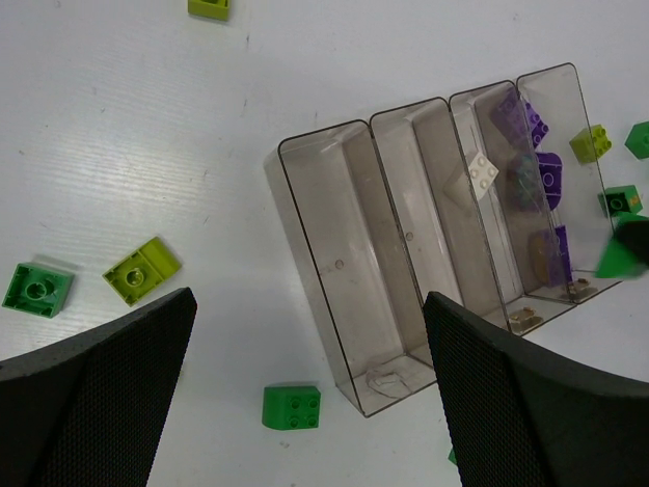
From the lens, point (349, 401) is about 35.5 centimetres away.
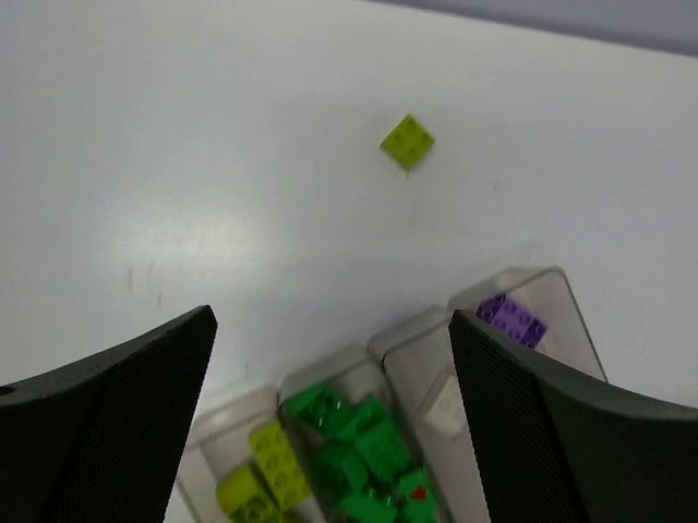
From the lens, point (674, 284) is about 39.9 centimetres away.
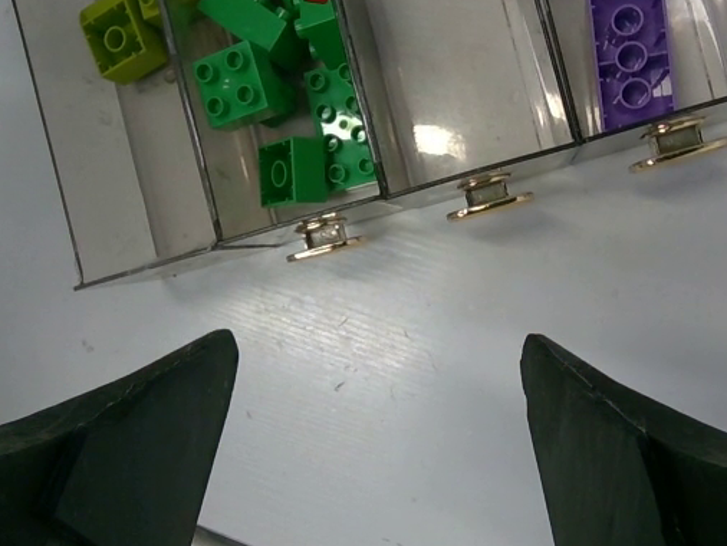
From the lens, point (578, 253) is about 27.2 centimetres away.
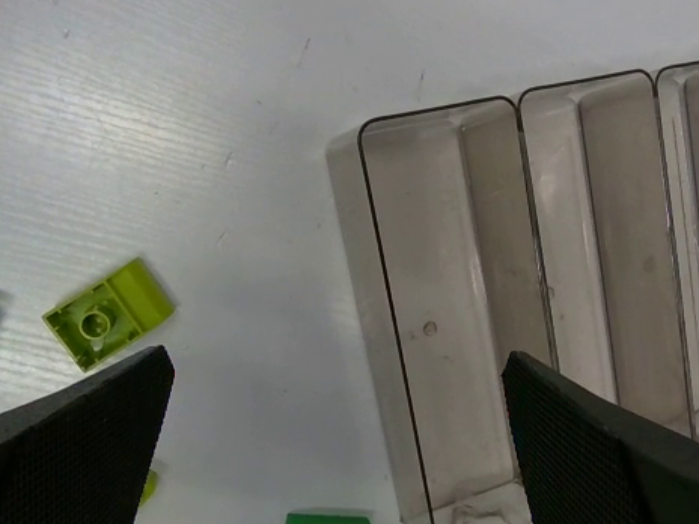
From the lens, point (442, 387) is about 33.7 centimetres away.
